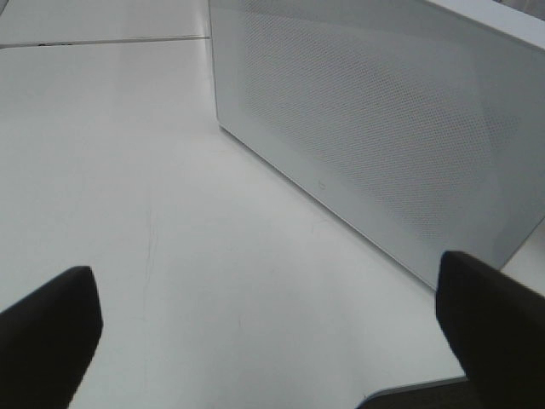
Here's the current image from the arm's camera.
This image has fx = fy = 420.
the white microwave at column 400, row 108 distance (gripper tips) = 238mm.
